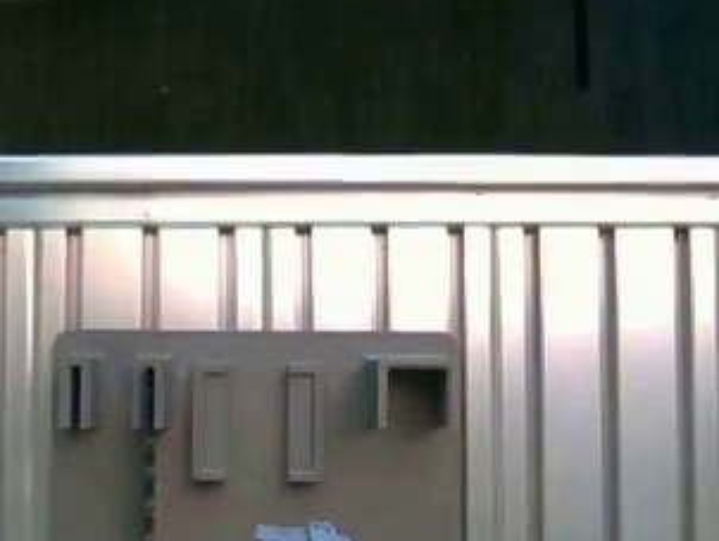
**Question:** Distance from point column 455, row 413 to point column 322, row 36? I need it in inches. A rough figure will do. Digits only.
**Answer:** 37

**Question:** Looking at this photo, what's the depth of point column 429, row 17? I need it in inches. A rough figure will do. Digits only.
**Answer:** 54

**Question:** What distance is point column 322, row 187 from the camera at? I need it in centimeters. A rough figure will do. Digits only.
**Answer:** 50

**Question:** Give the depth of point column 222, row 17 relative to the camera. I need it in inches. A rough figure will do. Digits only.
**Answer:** 53

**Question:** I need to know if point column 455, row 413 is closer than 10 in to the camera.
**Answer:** No.

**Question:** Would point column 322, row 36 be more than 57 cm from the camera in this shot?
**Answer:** Yes.

